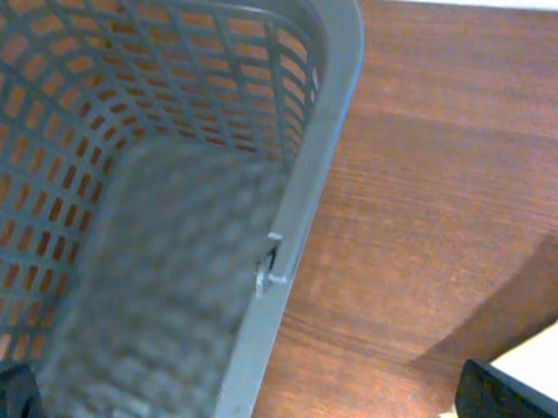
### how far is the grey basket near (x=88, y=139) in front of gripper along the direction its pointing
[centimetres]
Approximately 39.0cm.

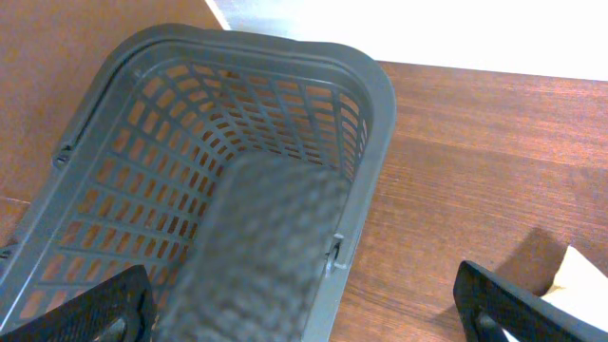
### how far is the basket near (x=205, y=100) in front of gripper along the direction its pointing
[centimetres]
Approximately 34.2cm.

